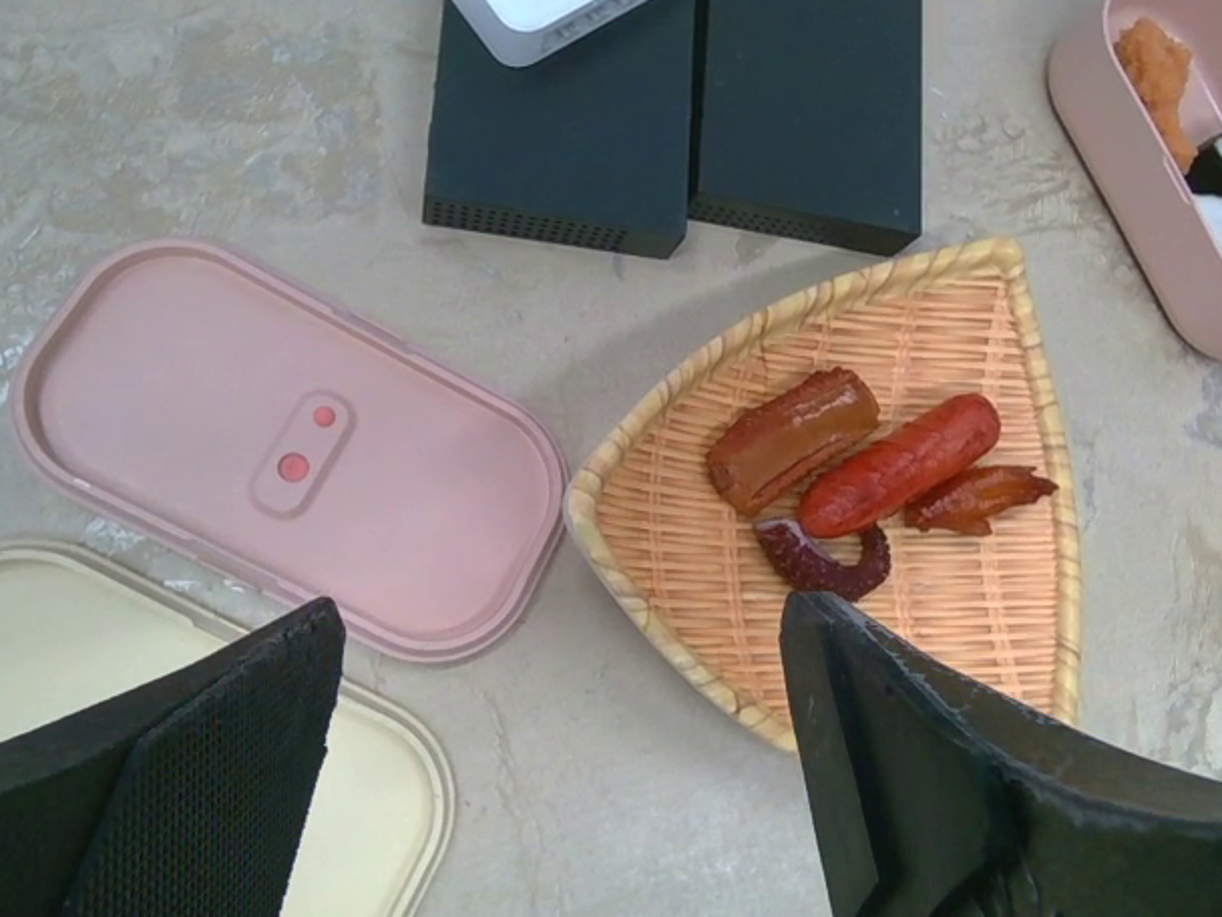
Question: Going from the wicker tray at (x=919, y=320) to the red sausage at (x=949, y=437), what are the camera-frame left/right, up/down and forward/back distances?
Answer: right: 0.2 inches, down: 1.9 inches and back: 0.7 inches

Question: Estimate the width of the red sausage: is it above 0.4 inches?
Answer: yes

